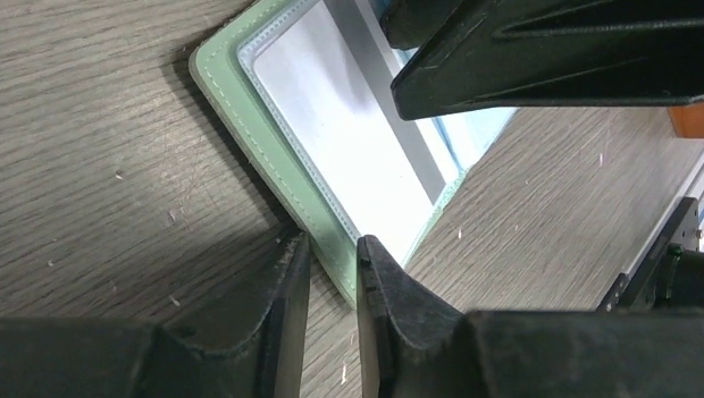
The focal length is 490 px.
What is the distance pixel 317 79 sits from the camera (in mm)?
141

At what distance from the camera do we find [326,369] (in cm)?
16.6

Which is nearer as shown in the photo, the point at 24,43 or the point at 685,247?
the point at 24,43

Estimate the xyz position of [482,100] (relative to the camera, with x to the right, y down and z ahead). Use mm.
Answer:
(36, -28, 138)

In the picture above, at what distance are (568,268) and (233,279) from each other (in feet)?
0.744

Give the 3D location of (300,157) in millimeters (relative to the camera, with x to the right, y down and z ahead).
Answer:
(-15, -12, 139)

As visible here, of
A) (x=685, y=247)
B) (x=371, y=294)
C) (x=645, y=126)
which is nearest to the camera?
(x=371, y=294)

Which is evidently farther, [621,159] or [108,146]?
[621,159]

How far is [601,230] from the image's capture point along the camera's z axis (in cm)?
32.9

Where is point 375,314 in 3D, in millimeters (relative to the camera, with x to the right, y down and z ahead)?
(4, 20, 85)

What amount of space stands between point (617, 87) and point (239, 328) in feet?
0.367

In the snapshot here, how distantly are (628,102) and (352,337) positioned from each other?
0.112 m

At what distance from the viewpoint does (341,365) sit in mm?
171

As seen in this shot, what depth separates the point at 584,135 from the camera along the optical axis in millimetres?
296

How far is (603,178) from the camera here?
323mm

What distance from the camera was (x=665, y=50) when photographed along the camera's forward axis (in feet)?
0.406

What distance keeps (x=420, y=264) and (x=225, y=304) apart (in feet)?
0.392

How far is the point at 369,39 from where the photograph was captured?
0.511 feet

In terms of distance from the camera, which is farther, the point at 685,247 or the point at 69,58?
the point at 685,247

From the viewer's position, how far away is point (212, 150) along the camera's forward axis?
12.9 centimetres

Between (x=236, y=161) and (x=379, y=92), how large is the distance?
5.4cm

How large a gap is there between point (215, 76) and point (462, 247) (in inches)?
5.35

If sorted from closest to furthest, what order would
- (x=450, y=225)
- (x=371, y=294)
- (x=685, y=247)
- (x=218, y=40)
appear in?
(x=371, y=294)
(x=218, y=40)
(x=450, y=225)
(x=685, y=247)
